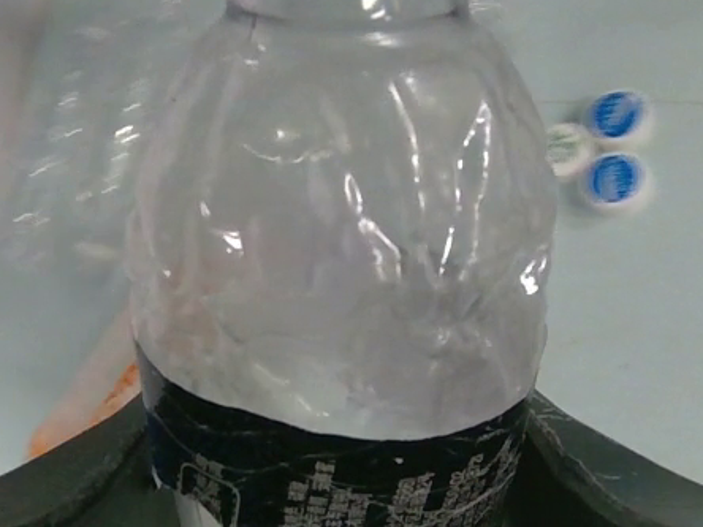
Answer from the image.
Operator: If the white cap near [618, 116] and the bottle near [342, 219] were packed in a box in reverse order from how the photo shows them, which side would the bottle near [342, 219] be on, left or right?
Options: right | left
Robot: right
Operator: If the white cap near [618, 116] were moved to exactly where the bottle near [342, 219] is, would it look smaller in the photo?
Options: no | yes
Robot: no
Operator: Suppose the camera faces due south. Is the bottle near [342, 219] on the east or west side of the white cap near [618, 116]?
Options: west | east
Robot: east
